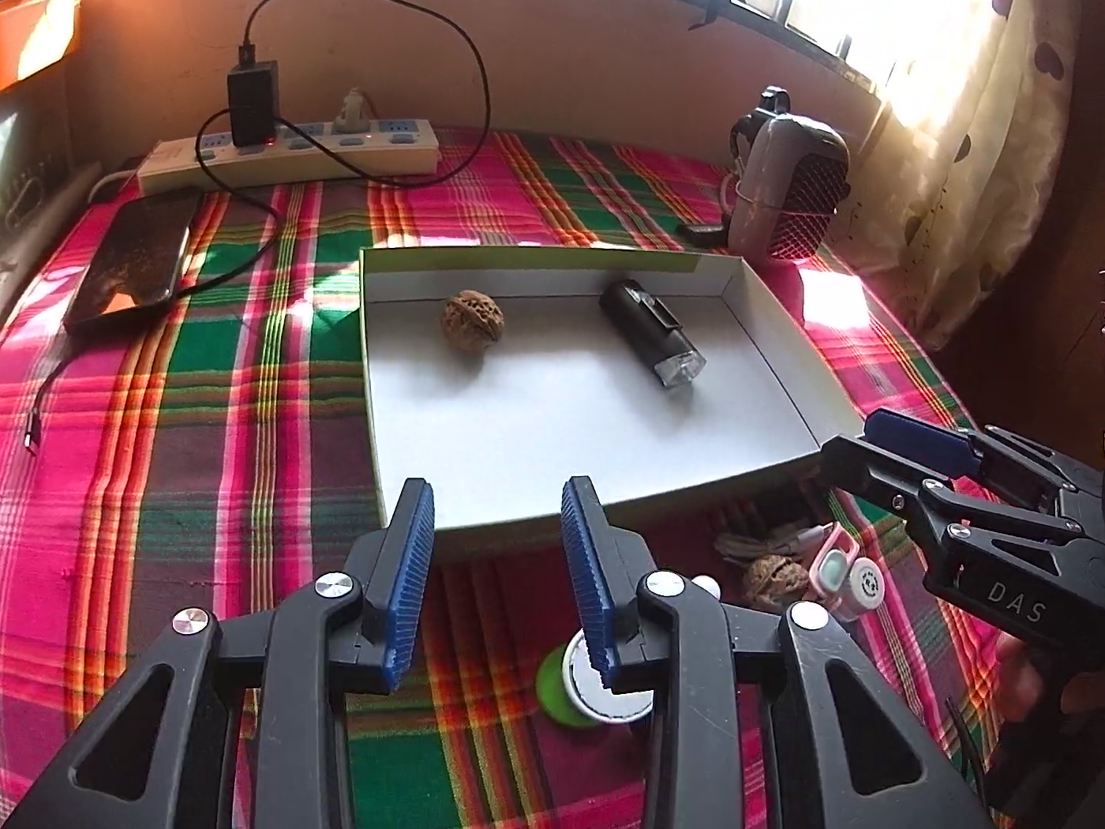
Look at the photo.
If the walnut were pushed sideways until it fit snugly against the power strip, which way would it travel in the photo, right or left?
left
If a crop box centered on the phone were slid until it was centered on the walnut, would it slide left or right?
right
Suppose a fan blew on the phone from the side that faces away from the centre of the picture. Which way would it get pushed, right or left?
right
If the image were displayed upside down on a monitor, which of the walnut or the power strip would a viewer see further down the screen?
the power strip
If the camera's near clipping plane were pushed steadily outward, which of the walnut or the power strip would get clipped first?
the walnut
